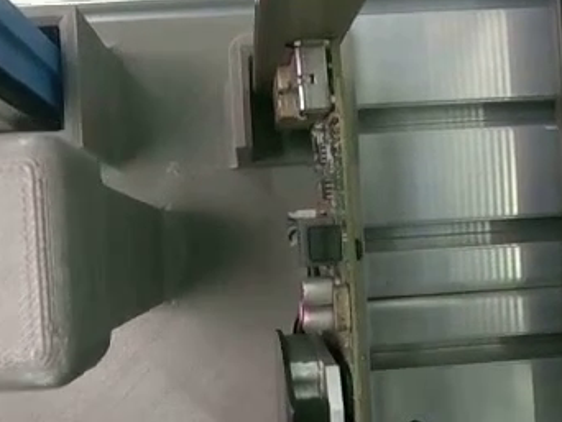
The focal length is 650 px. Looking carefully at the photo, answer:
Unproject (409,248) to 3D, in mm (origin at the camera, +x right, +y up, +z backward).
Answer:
(43, -13, -218)

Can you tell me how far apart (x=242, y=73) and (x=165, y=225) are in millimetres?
59

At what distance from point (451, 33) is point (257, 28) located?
0.398 feet

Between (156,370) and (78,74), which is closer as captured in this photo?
(78,74)

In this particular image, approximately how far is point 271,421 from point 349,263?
3.74 inches

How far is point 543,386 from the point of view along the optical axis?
8.47 inches

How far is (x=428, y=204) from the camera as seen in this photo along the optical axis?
21.8 cm

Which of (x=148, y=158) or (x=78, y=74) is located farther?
(x=148, y=158)

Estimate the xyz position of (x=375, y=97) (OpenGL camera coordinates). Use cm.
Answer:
(3.2, 3.8, -22.0)

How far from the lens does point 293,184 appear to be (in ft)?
0.696

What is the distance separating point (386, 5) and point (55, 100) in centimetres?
11.5

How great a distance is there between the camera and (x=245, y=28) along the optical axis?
217 millimetres

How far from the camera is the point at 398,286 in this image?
0.217m

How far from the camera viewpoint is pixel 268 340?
20.9cm

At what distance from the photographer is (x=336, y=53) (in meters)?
0.132

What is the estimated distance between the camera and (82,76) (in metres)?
0.176

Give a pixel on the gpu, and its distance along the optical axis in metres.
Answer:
(329, 352), 0.144 metres

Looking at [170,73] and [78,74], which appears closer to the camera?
[78,74]
